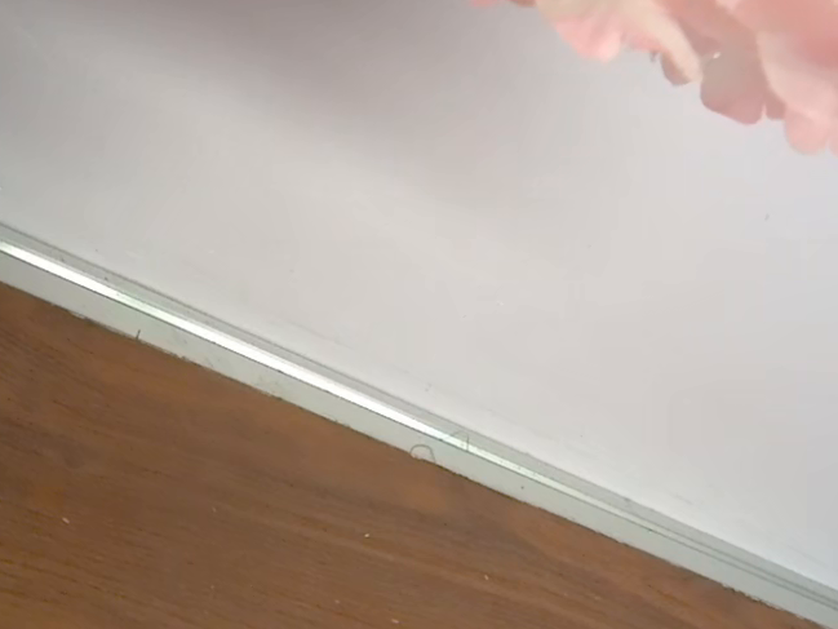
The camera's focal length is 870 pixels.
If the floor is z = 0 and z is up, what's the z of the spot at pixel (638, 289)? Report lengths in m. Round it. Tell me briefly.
Its height is 0.14m.
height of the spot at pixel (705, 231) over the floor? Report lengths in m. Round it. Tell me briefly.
It's 0.18m up.
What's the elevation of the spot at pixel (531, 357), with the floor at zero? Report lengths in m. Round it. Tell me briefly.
It's 0.07m up.
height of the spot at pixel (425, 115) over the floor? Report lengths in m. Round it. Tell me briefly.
It's 0.16m up.
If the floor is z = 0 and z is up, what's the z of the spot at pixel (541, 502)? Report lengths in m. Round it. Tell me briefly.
It's 0.00m up.
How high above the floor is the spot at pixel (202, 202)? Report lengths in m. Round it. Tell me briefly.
It's 0.07m up.
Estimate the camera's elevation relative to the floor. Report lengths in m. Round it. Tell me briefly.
It's 0.36m up.
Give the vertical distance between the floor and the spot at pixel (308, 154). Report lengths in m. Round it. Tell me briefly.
Its height is 0.12m.
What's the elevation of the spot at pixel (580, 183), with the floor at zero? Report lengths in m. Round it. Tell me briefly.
It's 0.17m up.
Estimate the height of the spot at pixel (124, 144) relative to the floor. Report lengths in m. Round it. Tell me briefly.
Its height is 0.08m.
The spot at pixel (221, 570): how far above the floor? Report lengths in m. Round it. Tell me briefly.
It's 0.00m up.
